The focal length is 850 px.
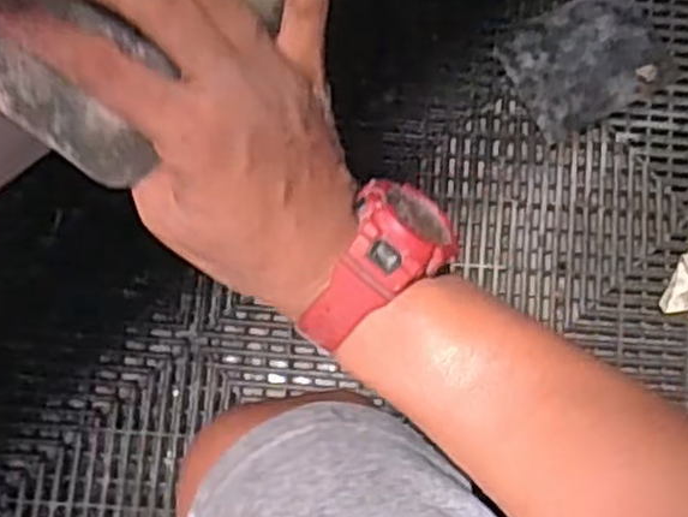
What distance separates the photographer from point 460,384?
356mm

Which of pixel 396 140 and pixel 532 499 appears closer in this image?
pixel 532 499

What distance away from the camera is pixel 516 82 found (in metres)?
0.777

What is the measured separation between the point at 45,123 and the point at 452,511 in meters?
0.263

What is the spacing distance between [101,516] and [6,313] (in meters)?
0.192

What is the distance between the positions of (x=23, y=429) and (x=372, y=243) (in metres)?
0.479

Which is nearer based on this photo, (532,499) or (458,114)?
(532,499)

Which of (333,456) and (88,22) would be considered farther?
(333,456)

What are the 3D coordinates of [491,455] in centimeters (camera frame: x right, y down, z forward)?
(6.1, 8.1, 34.6)

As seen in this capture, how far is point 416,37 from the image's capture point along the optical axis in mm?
786

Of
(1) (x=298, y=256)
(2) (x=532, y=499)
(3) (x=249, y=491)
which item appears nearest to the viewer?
(2) (x=532, y=499)

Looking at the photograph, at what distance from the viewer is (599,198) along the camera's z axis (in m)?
0.756

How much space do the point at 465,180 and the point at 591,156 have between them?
0.117m

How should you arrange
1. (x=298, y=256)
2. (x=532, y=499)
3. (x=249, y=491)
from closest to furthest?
(x=532, y=499), (x=298, y=256), (x=249, y=491)

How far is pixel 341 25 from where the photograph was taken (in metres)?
0.771

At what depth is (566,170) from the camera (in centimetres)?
76.2

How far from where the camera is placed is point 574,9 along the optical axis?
2.601ft

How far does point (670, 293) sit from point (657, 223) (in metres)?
0.065

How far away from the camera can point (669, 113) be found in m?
0.767

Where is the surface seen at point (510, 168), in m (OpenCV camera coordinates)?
(0.151, -0.081, 0.767)

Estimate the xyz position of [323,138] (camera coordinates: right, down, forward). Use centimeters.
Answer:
(-0.8, -5.1, 37.5)

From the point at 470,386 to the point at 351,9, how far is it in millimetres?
500

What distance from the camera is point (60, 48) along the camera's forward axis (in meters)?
0.332
